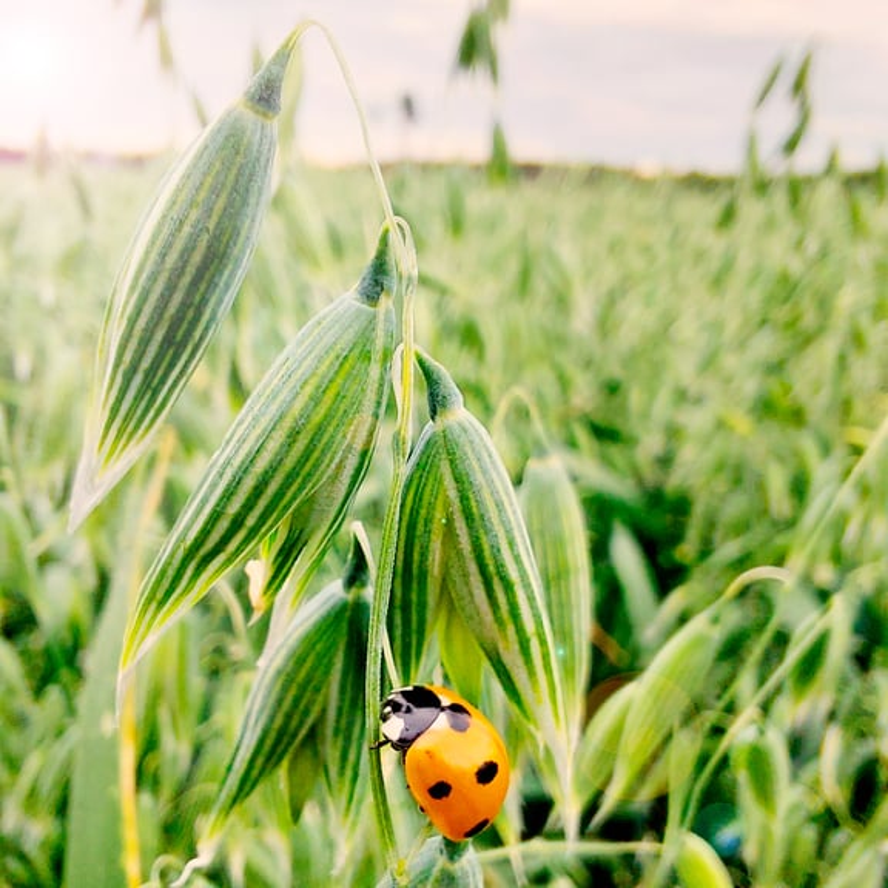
- the ladybug shell at <458, 770> depth from viewpoint (meters): 0.07
- the green seed pod at <178, 284> distance from lens (meters): 0.07
- distance from camera to the surface at <310, 524> (meters): 0.07
- the surface at <287, 711> camera distance (meters): 0.08
- range to the surface at <121, 389> (meters): 0.07
